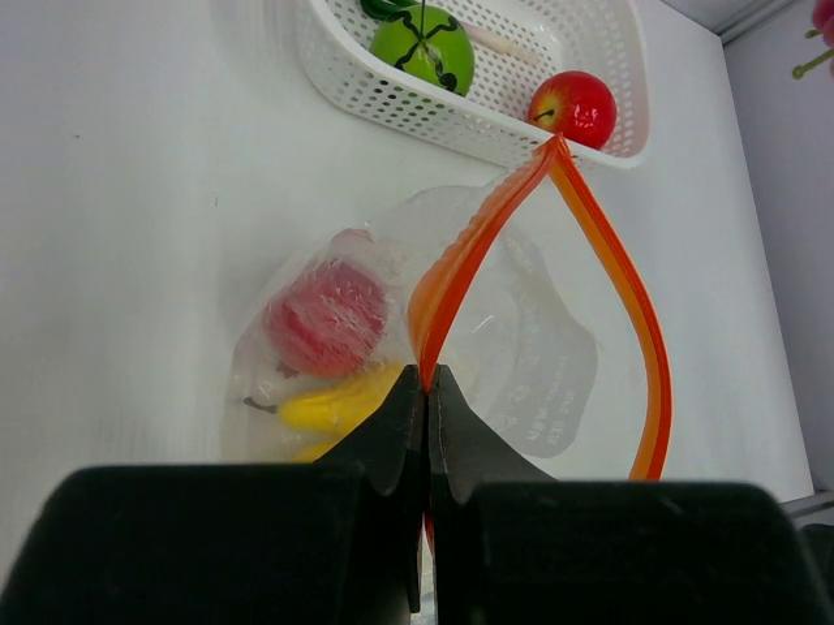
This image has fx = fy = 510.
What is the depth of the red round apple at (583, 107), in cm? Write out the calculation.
Actual size ~ 7.9 cm
Edge pixels: (537, 89), (616, 121)
Size in pixels = sqrt((616 - 537)**2 + (121 - 89)**2) = 85 px
Depth = focal length * actual size / size in pixels = 510 * 7.9 / 85 = 47.4 cm
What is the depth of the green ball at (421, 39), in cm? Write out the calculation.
Actual size ~ 7.2 cm
Edge pixels: (384, 22), (473, 63)
Size in pixels = sqrt((473 - 384)**2 + (63 - 22)**2) = 98 px
Depth = focal length * actual size / size in pixels = 510 * 7.2 / 98 = 37.5 cm
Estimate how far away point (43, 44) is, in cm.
30.8
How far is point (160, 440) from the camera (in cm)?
29.6
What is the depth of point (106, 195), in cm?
30.8
